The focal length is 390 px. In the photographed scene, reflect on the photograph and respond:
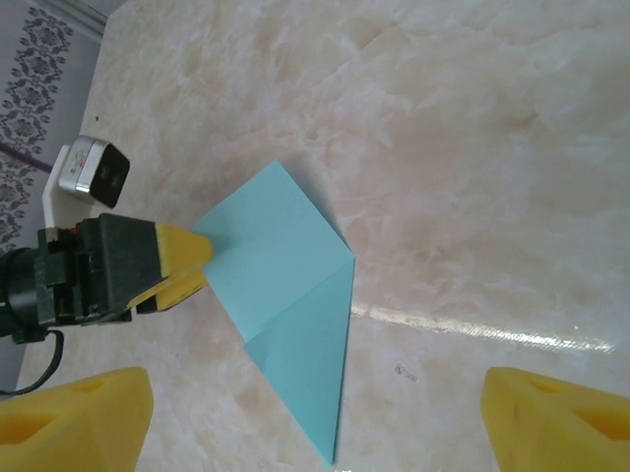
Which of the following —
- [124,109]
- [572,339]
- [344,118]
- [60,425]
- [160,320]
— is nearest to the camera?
[60,425]

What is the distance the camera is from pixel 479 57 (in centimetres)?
23.0

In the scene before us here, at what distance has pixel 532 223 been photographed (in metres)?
0.194

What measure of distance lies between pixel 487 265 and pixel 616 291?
0.055 metres

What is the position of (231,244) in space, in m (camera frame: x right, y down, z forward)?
(-0.062, 0.003, 0.286)

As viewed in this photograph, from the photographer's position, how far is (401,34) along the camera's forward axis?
10.68 inches

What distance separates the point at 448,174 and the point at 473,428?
0.138 metres

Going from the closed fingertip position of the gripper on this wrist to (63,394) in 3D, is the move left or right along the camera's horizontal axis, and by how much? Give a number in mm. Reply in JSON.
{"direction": "left", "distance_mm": 50}

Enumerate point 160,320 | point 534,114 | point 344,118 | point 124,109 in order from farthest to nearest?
point 124,109
point 160,320
point 344,118
point 534,114

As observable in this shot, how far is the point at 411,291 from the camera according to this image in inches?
8.96

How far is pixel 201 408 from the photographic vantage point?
32.4cm

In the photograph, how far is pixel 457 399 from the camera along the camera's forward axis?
200 millimetres

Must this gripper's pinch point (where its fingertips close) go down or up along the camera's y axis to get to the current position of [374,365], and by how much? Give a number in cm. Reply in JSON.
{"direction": "down", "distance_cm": 4.0}

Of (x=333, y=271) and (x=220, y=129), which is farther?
(x=220, y=129)

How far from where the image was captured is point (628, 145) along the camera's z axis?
0.577ft

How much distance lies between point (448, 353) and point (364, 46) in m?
0.226

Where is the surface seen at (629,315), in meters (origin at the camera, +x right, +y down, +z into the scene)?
(0.134, 0.032, 0.163)

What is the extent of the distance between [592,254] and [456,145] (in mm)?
93

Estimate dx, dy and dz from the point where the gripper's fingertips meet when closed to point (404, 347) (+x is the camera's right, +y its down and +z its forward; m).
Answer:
(0.051, 0.027, 0.130)

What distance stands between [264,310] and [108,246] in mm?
109

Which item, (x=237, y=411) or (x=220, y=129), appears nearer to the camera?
(x=237, y=411)

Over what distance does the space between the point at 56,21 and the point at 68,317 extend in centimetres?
72.8

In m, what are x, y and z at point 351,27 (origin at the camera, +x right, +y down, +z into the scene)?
(0.029, -0.168, 0.303)

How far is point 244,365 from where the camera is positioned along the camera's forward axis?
0.990 feet

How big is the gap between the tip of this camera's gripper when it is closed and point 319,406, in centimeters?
17.3

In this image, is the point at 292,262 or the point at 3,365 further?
the point at 3,365

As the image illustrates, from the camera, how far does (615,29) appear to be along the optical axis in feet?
0.619
